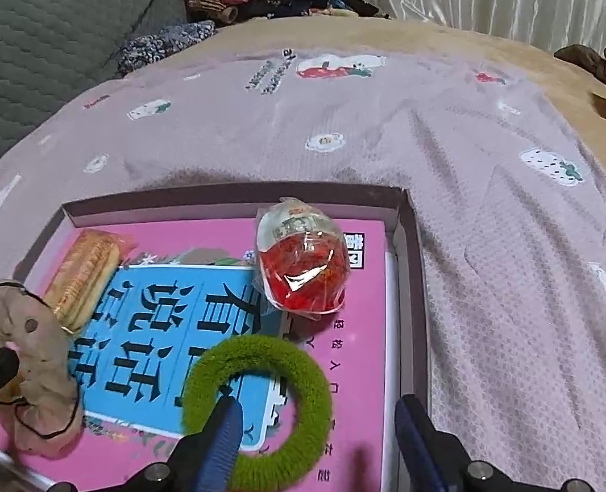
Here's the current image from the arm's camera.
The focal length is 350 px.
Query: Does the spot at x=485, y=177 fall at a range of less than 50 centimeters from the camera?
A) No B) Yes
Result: B
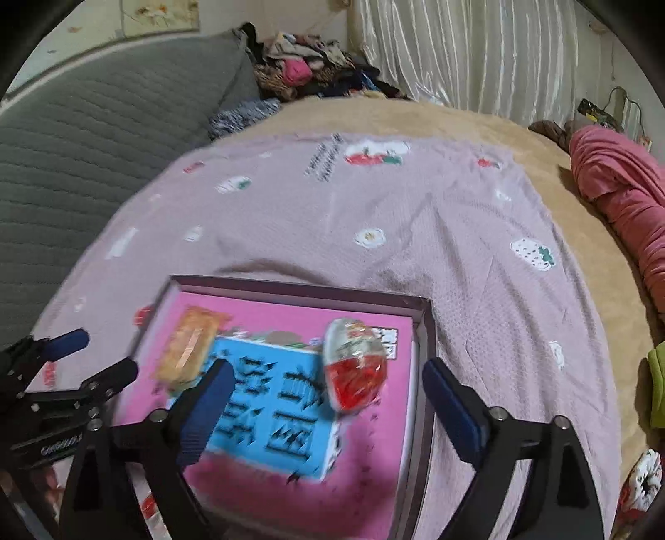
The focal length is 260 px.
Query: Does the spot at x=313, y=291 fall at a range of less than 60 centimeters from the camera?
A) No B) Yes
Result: B
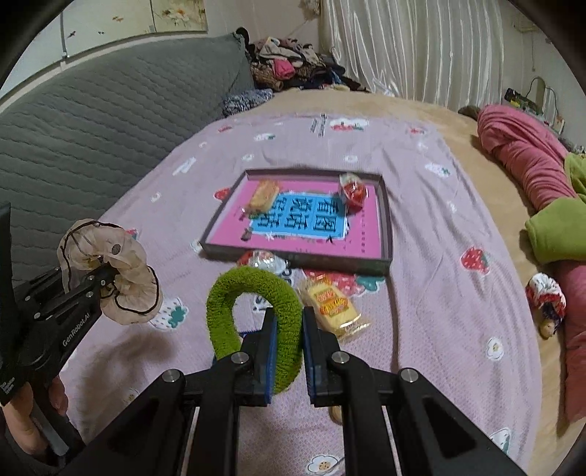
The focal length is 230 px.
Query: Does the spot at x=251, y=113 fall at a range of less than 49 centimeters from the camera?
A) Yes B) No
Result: B
